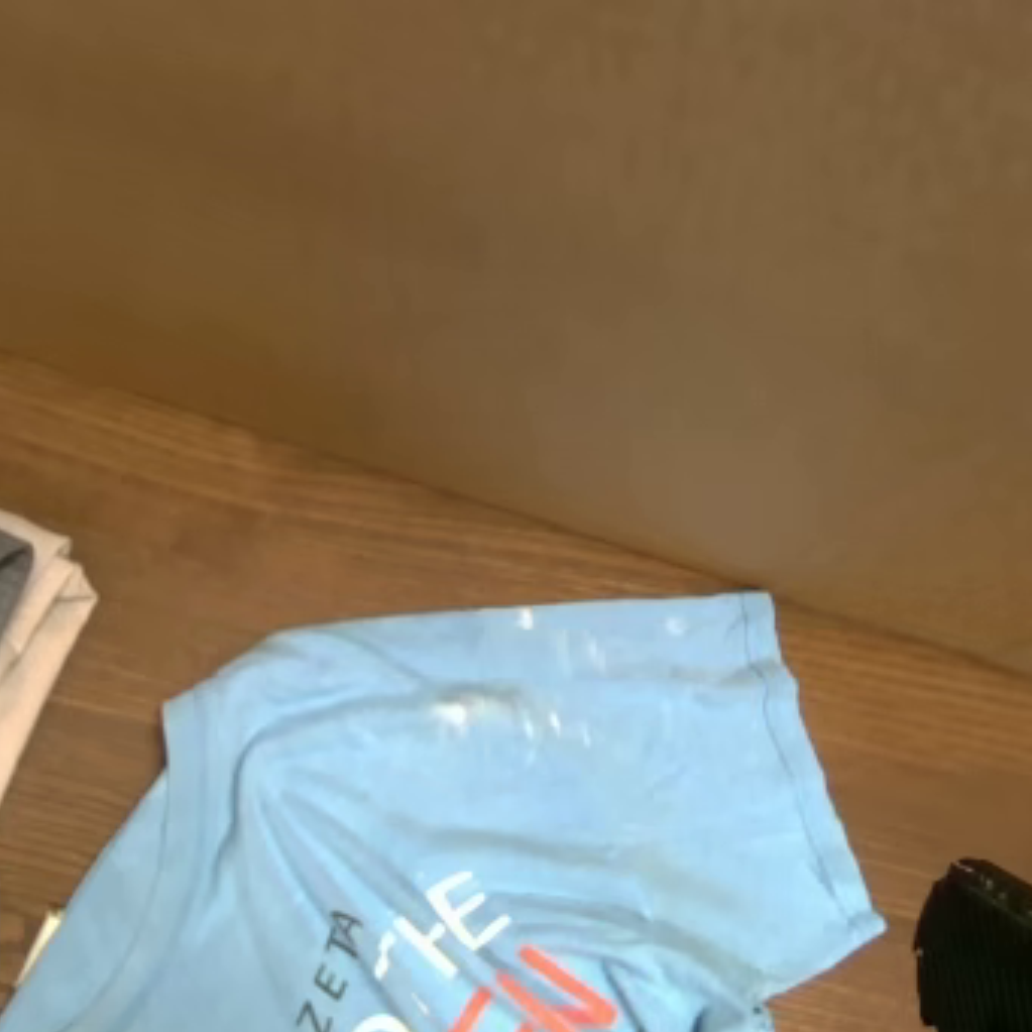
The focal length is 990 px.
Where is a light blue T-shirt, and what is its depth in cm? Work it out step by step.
Location: (476, 873)
Endpoints: (101, 857), (842, 837)
Span in pixels = sqrt((842 - 101)^2 + (857 - 837)^2) = 741 px
Actual span ≈ 35.9 cm
Depth = focal length * actual span / span in pixels = 990 * 35.9 / 741 = 48.0 cm
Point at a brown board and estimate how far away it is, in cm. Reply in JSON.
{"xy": [888, 301], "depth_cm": 34.9}
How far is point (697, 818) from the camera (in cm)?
48.7
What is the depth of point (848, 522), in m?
0.481
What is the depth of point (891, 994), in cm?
47.5
